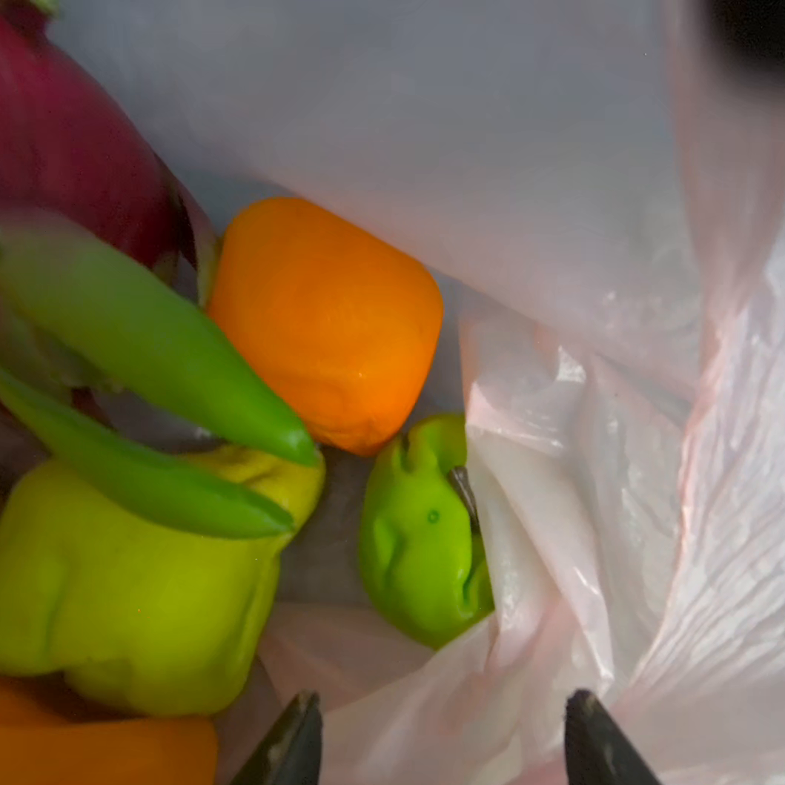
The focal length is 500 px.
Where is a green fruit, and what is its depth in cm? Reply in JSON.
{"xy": [420, 531], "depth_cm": 12.7}
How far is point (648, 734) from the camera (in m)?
0.128
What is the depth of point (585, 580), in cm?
11.8
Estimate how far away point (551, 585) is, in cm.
12.1
